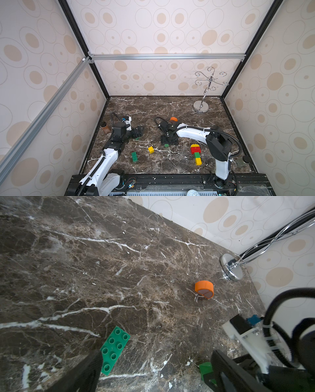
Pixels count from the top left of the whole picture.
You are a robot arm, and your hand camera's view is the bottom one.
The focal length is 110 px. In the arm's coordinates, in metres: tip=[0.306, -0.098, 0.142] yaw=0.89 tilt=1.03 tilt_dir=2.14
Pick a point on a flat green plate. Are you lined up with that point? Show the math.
Flat green plate: pixel (114, 349)
Spot straight below the gripper: (121, 355)
Offset right in the picture ≈ -0.017 m
Offset up in the picture ≈ 0.008 m
Picture right, in the arm's axes = (cos(yaw), sin(yaw)) = (cos(0.89), sin(0.89)) = (0.629, 0.777)
Picture up, in the arm's axes = (-sin(yaw), cos(yaw)) = (-0.777, 0.629)
Move = offset right * picture right + offset up * picture up = -0.017 * (0.629, 0.777) + 0.008 * (-0.777, 0.629) = (-0.017, -0.008) m
Target = tip + move = (0.306, -0.098) + (-0.017, -0.008) = (0.289, -0.106) m
Length of the move = sqrt((-0.017)^2 + (-0.008)^2) = 0.019 m
Lined up (within 0.02 m)? 0.019 < 0.02, so yes
